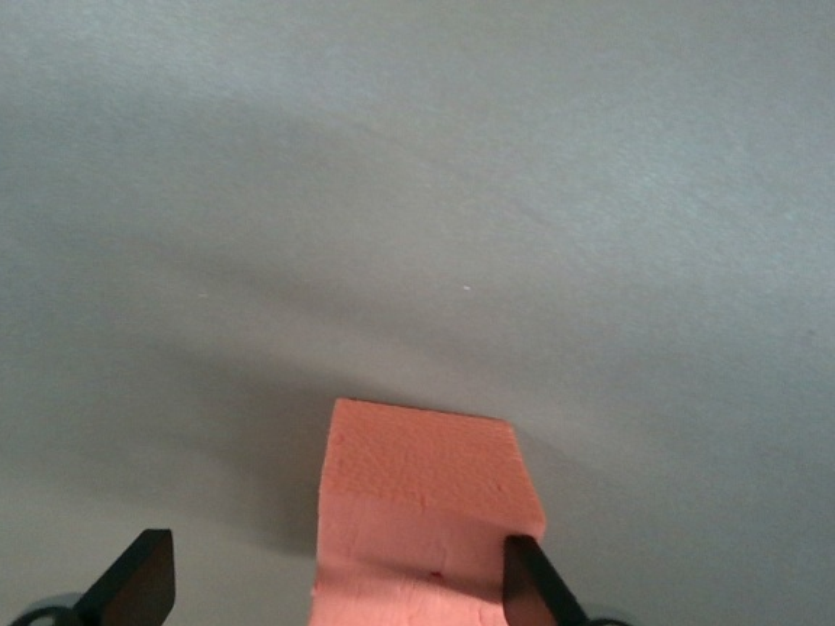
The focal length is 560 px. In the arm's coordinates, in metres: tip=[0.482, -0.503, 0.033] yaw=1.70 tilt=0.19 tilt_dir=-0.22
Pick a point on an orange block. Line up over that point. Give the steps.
Orange block: at (415, 557)
Where the gripper would land: (340, 566)
Error right in the image ≈ 0.022 m
Error up in the image ≈ 0.014 m
Image right, in the arm's axes = (cos(yaw), sin(yaw)) = (cos(1.70), sin(1.70)) = (-0.129, 0.992)
Image up, in the arm's axes = (-sin(yaw), cos(yaw)) = (-0.992, -0.129)
Move = error right × image right + error up × image up = 0.022 × (-0.129, 0.992) + 0.014 × (-0.992, -0.129) = (-0.017, 0.020) m
Goal = tip + move = (0.482, -0.503) + (-0.017, 0.020) = (0.465, -0.483) m
Distance to move = √((-0.017)² + 0.020²) = 0.026 m
Already lined up (within 0.02 m)? 0.026 ≥ 0.02, so no
